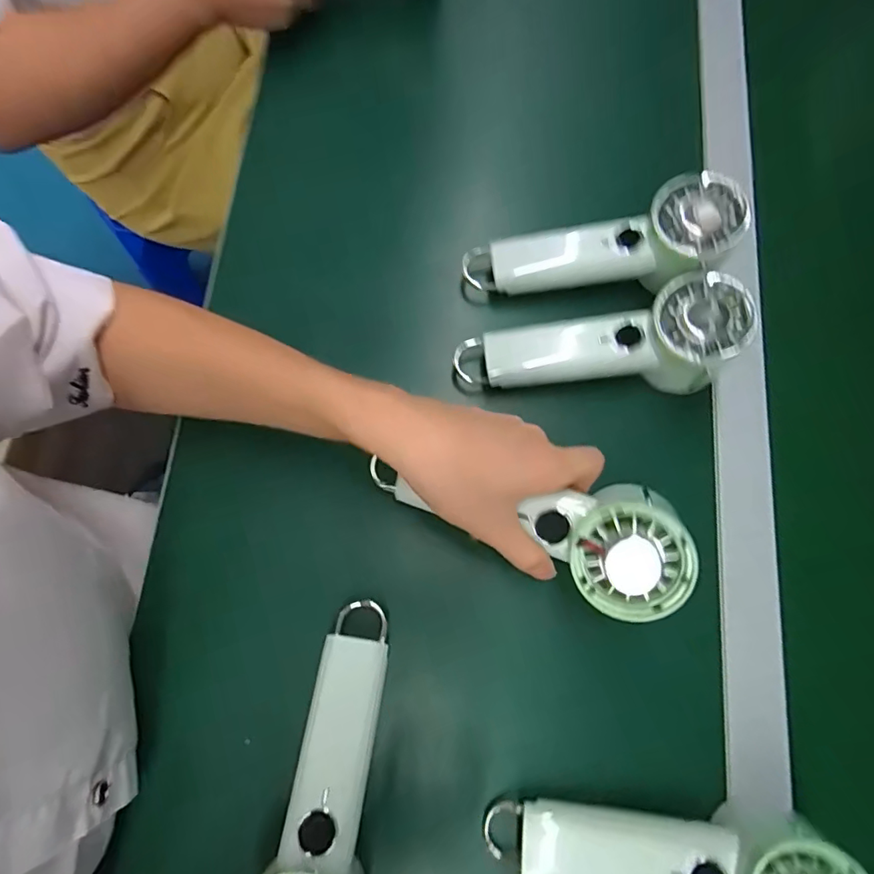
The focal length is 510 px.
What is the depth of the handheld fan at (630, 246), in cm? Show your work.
Edge pixels: (470, 301), (748, 200)
True span: about 22.7 cm
Apparent span = sqrt((748 - 470)^2 + (301 - 200)^2) = 296 px
Depth = focal length * true span / apparent span = 510 * 22.7 / 296 = 39.1 cm
